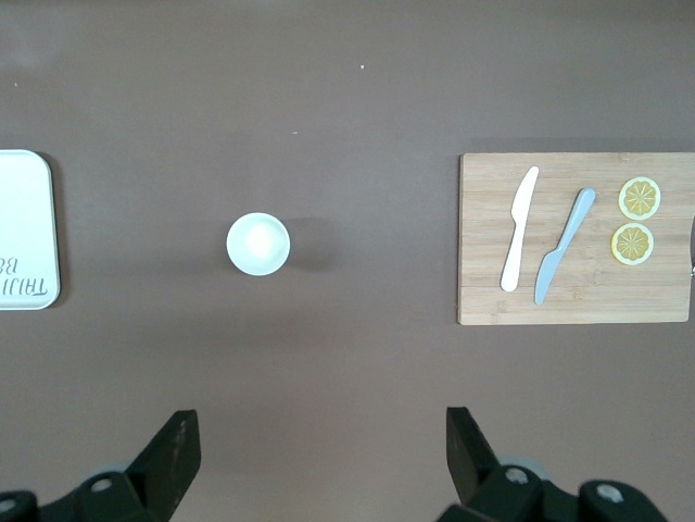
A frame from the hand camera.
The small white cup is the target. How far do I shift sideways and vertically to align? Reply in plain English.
The move is 9.9cm to the left and 4.8cm up.
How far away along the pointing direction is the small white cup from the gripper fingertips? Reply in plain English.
35.3cm along the approach axis.
